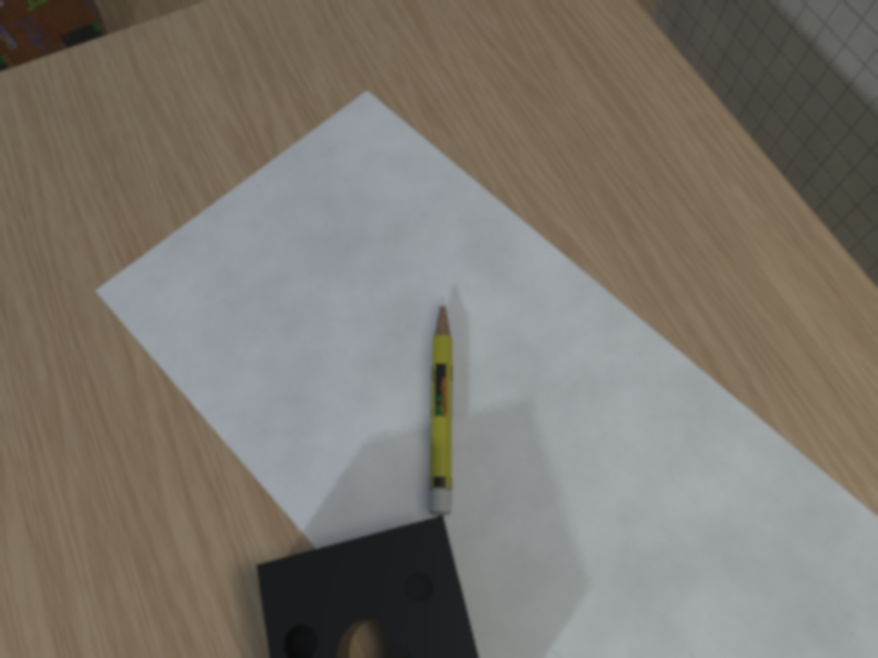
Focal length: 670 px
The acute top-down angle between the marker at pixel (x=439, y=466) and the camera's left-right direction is 89°.
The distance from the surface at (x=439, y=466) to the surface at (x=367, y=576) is 80 millimetres.
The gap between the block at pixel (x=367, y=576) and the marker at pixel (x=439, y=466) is 6 millimetres.
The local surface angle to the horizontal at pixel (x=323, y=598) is 0°.
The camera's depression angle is 67°.
